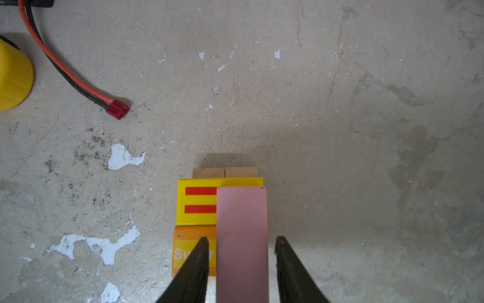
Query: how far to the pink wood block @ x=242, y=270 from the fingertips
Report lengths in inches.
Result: 0.4
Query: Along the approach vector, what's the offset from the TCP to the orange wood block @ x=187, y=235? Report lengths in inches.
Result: 0.5
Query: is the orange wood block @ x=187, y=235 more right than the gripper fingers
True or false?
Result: False.
